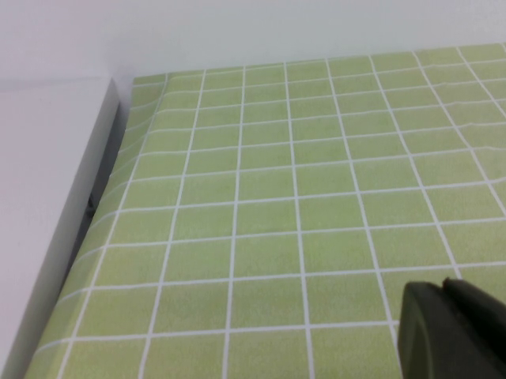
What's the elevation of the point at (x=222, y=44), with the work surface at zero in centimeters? 3.4
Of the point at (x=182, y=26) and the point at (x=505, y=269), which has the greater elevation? point at (x=182, y=26)
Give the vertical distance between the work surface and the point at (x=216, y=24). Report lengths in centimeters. 5.9
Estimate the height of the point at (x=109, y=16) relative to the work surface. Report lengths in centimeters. 8.0
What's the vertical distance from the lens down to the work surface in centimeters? 28.9
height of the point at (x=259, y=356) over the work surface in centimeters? 0.0
